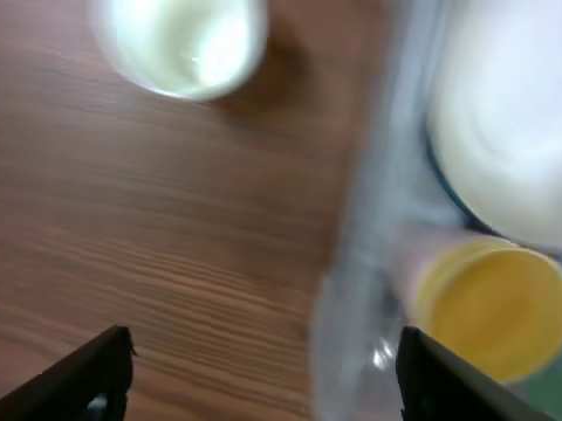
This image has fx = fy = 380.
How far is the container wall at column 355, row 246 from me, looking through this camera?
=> The camera is 29.8 centimetres from the container wall at column 355, row 246.
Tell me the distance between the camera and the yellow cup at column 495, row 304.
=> Roughly 17.8 centimetres.
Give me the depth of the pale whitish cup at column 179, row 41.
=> It's about 24.6 centimetres away.
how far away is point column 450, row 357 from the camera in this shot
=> Depth: 7.6 centimetres.
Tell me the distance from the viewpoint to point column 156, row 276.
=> About 30.3 centimetres.
